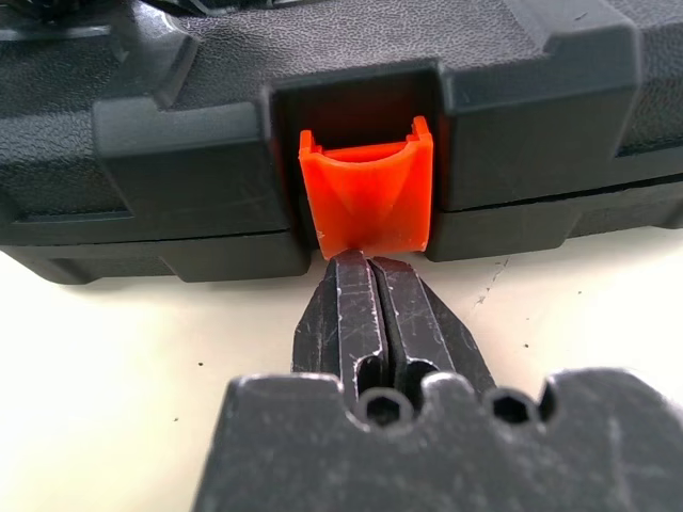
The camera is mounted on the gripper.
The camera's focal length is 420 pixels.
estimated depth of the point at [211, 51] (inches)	3.8
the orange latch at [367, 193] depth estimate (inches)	3.5
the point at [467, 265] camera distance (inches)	4.8
